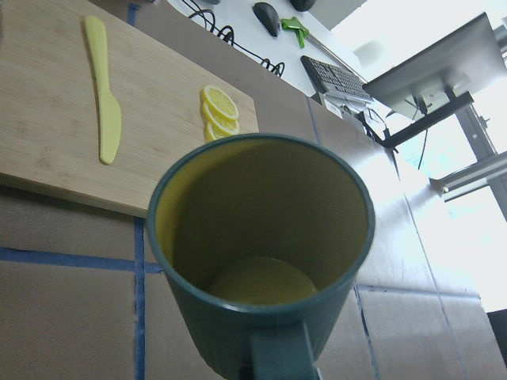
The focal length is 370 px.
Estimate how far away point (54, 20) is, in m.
0.356
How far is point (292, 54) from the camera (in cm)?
109.5
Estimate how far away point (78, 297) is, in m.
0.284
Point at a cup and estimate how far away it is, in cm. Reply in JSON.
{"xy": [264, 298], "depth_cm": 18.2}
